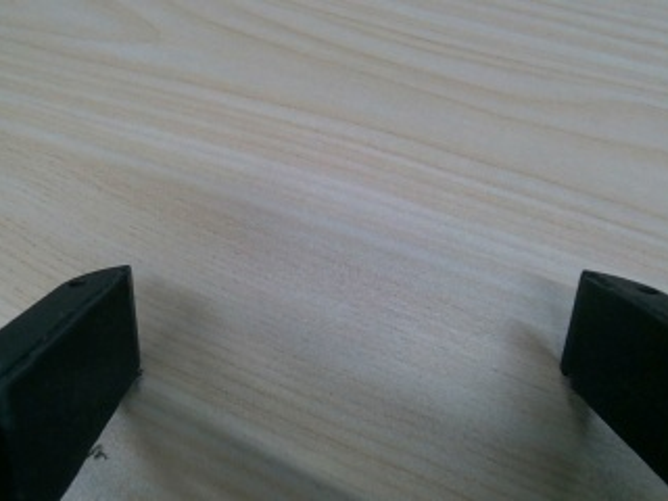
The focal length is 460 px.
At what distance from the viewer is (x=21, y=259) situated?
10.8cm

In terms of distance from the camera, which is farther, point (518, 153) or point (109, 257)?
point (518, 153)

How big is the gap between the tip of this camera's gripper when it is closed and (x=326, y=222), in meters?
0.015

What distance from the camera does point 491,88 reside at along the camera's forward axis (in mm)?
141

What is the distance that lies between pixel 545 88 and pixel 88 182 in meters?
0.137

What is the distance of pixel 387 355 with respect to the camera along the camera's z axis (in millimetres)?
103

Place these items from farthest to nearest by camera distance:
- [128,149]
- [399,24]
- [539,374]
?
[399,24] → [128,149] → [539,374]

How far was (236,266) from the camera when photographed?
0.363ft

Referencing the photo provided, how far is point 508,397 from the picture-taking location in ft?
0.330

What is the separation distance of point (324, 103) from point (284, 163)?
0.025 m

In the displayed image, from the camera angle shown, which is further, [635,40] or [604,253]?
[635,40]

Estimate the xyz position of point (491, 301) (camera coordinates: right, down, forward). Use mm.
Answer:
(37, 12, 110)

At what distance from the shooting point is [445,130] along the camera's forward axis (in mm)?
133

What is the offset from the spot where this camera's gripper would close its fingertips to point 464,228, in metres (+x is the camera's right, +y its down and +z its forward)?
(0.032, -0.012, 0.006)

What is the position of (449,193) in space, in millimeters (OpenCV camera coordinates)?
(31, -15, 123)

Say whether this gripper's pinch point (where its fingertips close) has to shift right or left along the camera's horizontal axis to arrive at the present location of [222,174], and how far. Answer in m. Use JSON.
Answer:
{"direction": "left", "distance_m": 0.032}

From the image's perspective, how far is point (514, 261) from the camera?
115mm

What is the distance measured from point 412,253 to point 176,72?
92 mm

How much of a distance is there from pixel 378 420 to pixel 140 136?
9.9 centimetres

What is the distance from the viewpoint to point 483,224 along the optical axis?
12.0 centimetres

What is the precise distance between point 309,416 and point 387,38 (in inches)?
4.69

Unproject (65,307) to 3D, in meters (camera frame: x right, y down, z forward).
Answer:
(-0.039, 0.008, 0.062)

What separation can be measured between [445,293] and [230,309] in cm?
5.1

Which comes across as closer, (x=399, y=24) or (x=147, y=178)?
(x=147, y=178)

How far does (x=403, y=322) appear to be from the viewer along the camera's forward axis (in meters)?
0.107

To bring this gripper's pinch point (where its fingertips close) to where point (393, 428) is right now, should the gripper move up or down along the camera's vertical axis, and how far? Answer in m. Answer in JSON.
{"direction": "down", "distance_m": 0.031}

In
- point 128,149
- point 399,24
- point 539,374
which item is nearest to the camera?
point 539,374
